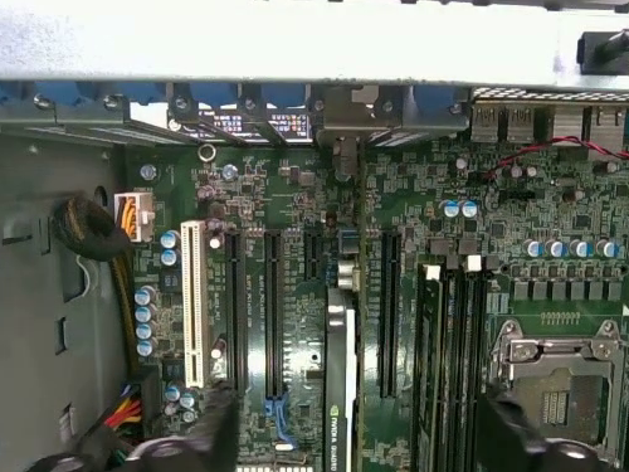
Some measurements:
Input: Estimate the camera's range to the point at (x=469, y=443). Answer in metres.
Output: Roughly 0.270 metres.
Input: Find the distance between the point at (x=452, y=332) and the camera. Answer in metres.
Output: Roughly 0.266 metres.
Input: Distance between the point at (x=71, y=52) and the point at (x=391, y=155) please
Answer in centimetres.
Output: Roughly 17.6 centimetres.
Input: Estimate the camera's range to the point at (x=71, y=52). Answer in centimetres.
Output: Roughly 10.6 centimetres.
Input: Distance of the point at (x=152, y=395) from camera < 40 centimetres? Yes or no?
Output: Yes.
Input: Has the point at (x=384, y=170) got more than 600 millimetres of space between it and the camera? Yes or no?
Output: No.
